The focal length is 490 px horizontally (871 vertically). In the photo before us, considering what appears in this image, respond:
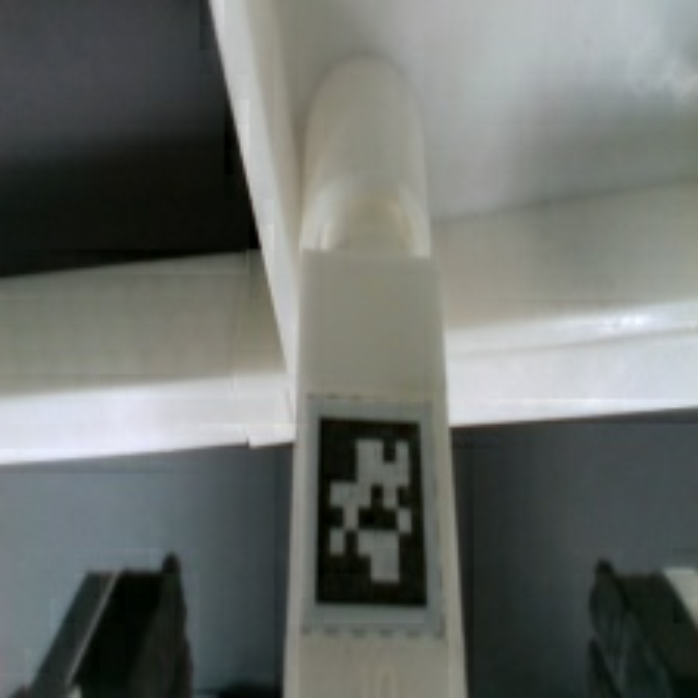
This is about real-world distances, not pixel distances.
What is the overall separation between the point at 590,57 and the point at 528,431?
4.14 inches

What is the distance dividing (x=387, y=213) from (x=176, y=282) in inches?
3.27

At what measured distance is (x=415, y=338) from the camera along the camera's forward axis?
104 millimetres

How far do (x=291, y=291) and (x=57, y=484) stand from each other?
0.17 m

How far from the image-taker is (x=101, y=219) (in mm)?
160

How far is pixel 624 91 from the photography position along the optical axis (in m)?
0.14

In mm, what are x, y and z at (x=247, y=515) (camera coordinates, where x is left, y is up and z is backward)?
(54, -49, -249)

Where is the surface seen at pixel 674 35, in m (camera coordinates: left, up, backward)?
(-0.084, 0.045, -0.128)

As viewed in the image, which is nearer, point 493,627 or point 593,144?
point 593,144

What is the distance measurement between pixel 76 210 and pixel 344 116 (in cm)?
9.4

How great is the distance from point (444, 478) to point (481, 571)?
0.638 ft

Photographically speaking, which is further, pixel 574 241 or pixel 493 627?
pixel 493 627

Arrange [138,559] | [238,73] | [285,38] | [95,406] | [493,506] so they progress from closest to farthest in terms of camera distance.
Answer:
[238,73], [285,38], [95,406], [493,506], [138,559]

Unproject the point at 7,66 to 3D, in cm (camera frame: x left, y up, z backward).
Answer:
(9.5, 4.3, -13.5)

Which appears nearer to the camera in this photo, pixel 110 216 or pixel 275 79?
pixel 275 79

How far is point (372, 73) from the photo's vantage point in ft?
0.42

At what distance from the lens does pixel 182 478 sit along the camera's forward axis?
0.764ft

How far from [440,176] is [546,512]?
5.55 inches

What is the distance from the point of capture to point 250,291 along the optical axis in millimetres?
160

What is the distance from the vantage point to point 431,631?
8.8 centimetres

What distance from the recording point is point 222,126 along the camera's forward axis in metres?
0.14

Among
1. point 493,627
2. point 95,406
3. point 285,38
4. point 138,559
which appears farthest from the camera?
point 493,627

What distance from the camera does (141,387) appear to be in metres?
0.15
